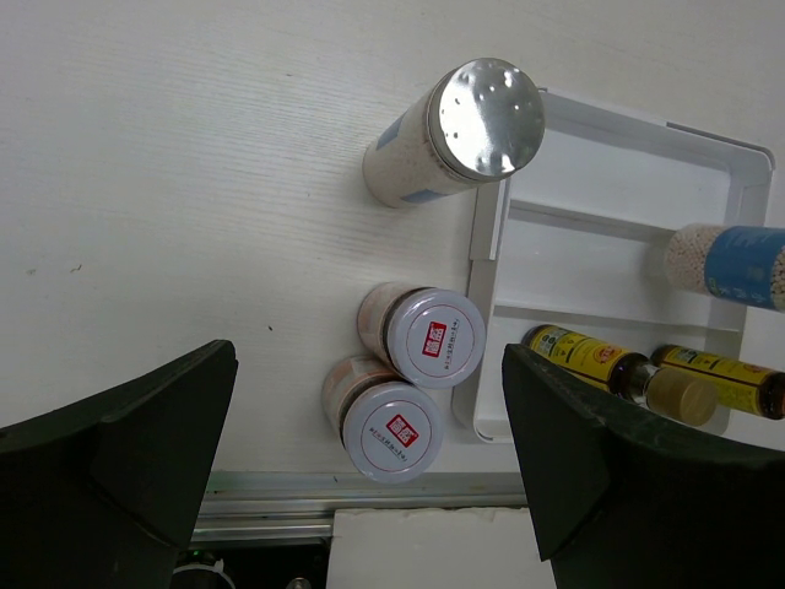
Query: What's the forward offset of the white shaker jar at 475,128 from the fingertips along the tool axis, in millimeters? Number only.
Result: 126
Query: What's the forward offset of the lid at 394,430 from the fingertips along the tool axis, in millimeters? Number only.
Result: 40
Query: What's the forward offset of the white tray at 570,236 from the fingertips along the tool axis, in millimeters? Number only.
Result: 224
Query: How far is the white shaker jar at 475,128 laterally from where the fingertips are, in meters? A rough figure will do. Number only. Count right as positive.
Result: +0.05
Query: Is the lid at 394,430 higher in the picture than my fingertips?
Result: no
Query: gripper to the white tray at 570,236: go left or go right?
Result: right
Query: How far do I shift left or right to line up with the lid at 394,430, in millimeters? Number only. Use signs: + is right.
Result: +12
